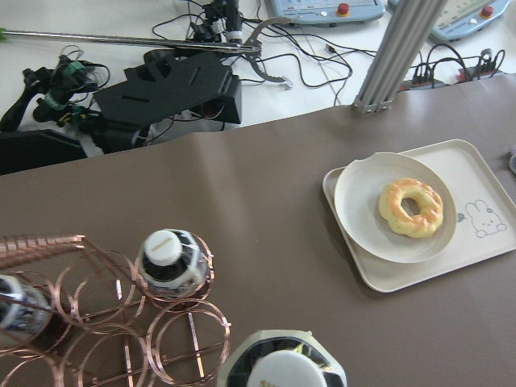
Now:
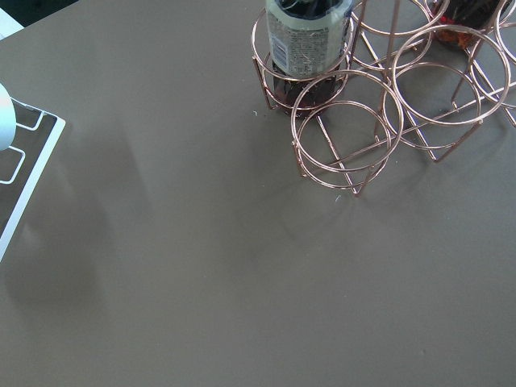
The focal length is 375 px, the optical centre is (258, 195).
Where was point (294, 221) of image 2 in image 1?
out of view
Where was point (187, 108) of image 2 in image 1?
out of view
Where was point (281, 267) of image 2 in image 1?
out of view
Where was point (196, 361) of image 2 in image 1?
out of view
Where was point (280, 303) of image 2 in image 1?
out of view
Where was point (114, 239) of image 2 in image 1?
out of view
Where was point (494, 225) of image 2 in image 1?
out of view
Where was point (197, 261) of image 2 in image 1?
out of view
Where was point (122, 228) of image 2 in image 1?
out of view
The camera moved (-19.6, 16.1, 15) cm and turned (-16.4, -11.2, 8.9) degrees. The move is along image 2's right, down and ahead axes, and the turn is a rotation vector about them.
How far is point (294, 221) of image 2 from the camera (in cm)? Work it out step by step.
In image 1: out of view, so can't triangulate
Depth by eye ≈ 40.3 cm
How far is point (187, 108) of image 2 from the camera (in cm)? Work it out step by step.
In image 1: out of view, so can't triangulate
Depth by eye ≈ 45.2 cm
